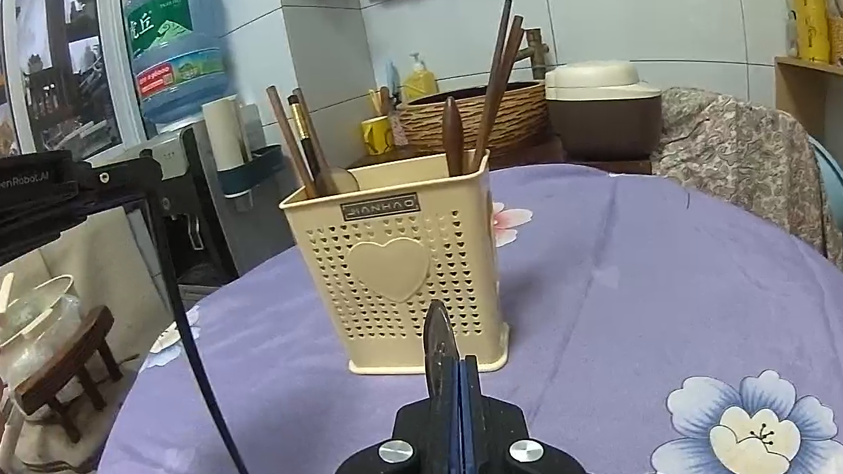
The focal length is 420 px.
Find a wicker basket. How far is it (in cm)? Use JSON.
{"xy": [522, 116], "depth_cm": 86.0}
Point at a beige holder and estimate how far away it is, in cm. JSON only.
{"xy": [397, 245], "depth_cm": 27.1}
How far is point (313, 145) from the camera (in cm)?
31.6
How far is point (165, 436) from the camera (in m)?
0.286
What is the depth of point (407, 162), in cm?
31.3
